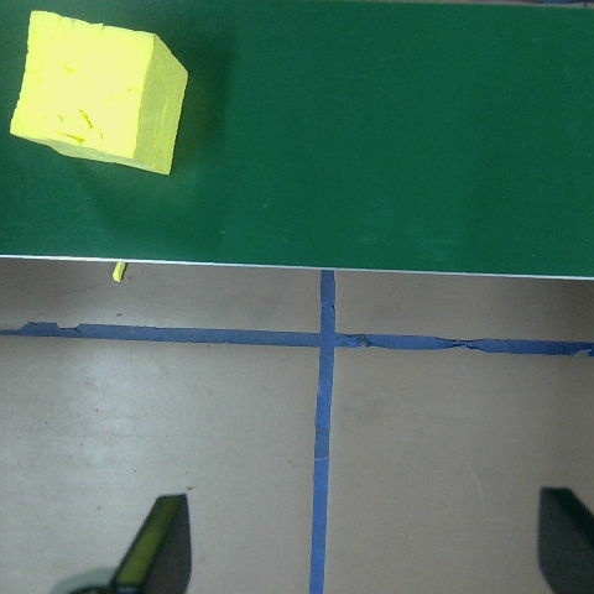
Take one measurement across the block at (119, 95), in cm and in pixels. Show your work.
Physical span: about 7.8 cm
Edge pixels: (22, 77), (181, 107)
Apparent span = sqrt((181 - 22)^2 + (107 - 77)^2) = 162 px
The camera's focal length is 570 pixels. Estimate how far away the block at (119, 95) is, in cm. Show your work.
Distance from the camera = focal length * physical span / apparent span = 570 * 7.8 / 162 = 27.4 cm
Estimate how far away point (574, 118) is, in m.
0.322
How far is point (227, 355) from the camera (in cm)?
40.7
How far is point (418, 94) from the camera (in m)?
0.324
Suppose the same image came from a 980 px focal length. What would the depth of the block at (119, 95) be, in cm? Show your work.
Distance from the camera = focal length * physical span / apparent span = 980 * 7.8 / 162 = 47.2 cm
